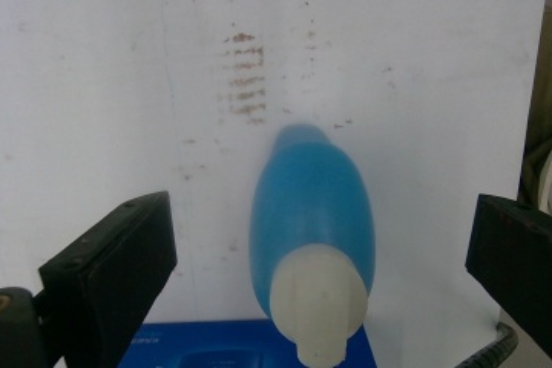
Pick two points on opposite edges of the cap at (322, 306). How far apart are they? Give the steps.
Physical span ≈ 3.3 cm
Edges: (286, 254), (346, 340)
Span in pixels = √((346 − 286)² + (340 − 254)²) = 105 px
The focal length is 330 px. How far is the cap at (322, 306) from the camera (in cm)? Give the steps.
Depth = focal length × physical span ÷ span in pixels = 330 × 3.3 ÷ 105 = 10.4 cm
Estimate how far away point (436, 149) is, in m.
0.279
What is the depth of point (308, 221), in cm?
12.4
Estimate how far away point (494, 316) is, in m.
0.316
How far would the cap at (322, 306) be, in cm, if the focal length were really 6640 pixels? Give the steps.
Depth = focal length × physical span ÷ span in pixels = 6640 × 3.3 ÷ 105 = 208.7 cm
